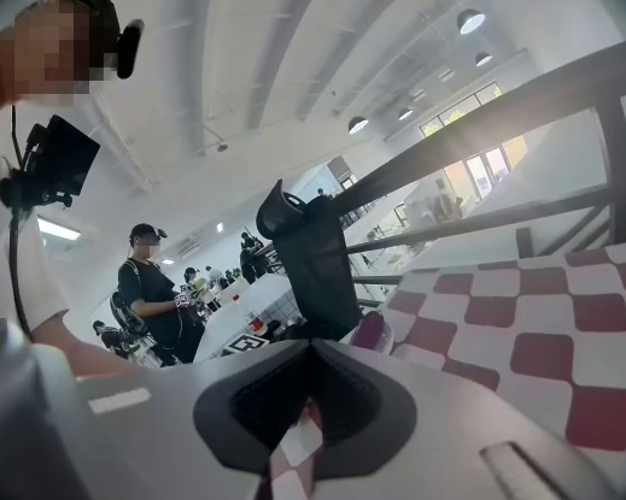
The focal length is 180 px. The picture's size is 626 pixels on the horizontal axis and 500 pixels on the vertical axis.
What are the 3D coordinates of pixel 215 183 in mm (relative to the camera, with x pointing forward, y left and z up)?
(3632, 2145, 1468)

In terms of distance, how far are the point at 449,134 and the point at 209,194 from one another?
4.29 m

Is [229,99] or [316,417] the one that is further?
[229,99]

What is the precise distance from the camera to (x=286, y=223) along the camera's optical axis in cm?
66.6

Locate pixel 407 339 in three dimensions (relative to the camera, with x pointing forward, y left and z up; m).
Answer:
(0.284, -0.168, -0.159)

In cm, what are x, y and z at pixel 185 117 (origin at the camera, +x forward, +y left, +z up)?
(237.3, 219.6, 230.0)

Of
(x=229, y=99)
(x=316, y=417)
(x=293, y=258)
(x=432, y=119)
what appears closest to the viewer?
(x=316, y=417)

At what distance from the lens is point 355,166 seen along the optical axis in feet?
16.18

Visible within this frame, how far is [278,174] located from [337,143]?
202.7 centimetres

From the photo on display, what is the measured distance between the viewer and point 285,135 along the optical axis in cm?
416.8

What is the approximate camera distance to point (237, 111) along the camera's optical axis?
296.2cm

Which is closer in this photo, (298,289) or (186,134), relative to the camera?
(298,289)

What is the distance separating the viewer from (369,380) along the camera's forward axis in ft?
0.20

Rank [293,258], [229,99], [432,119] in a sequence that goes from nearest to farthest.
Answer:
1. [293,258]
2. [229,99]
3. [432,119]

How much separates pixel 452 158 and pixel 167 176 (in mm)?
4666

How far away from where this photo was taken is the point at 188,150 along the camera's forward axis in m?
3.07

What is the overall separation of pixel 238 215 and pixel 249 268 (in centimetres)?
234.2

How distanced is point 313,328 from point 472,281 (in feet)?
2.04

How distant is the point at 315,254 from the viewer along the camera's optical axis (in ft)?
2.14

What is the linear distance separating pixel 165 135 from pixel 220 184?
1.51 metres

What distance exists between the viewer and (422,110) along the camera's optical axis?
4.27 metres

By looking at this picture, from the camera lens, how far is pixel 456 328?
23.3cm

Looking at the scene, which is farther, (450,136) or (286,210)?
(286,210)
